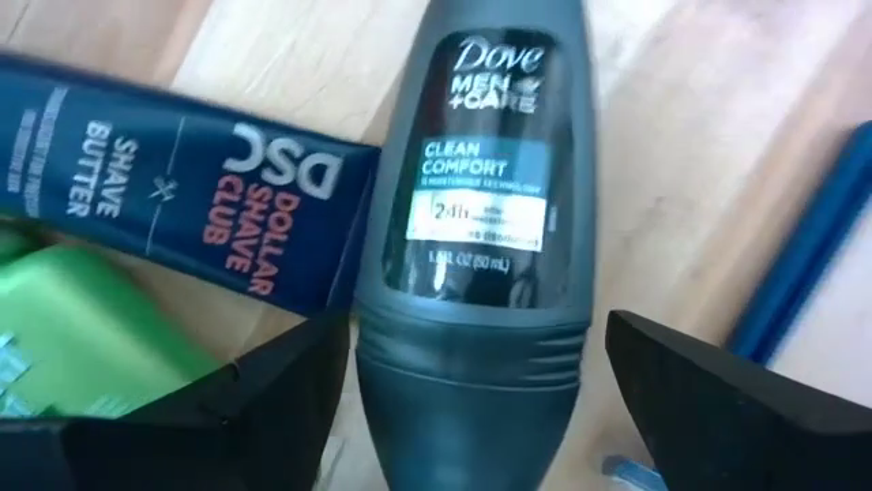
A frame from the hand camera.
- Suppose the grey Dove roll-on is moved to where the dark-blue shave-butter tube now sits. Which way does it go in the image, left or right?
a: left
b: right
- a: left
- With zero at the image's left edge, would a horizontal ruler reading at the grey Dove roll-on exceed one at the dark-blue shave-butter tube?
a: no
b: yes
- b: yes
